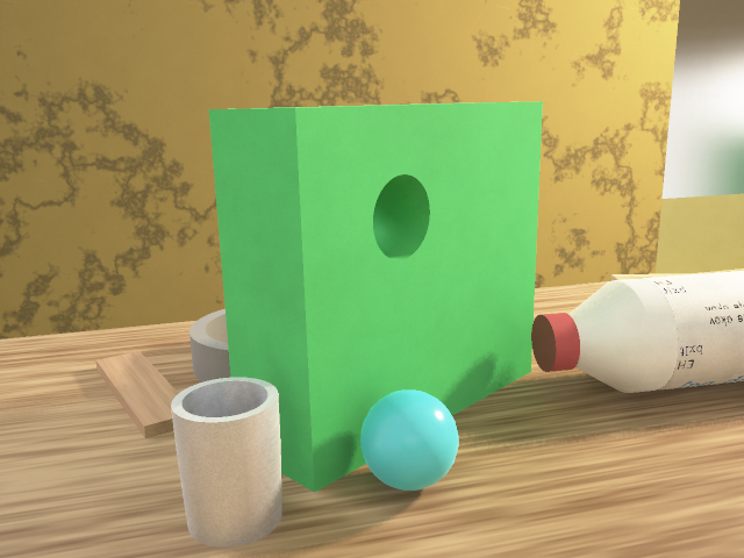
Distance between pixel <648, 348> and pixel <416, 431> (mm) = 140
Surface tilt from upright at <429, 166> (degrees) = 0
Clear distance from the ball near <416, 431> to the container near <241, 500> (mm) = 33
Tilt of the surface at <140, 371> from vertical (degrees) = 90
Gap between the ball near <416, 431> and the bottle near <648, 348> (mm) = 82
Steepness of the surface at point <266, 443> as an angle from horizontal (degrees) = 89
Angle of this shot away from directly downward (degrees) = 75
